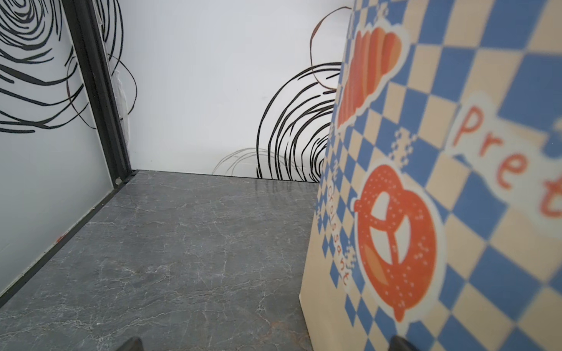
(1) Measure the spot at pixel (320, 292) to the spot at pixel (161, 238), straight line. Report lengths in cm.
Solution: Around 22.7 centimeters
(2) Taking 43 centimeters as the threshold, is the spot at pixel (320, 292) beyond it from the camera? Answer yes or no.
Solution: No
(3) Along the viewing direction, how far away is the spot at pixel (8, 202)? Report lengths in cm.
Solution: Around 29.6 centimeters
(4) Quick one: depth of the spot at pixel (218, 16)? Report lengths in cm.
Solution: Around 44.1 centimeters
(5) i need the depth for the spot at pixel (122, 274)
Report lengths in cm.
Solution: Around 26.6 centimeters
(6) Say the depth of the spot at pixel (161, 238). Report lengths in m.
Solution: Around 0.321 meters
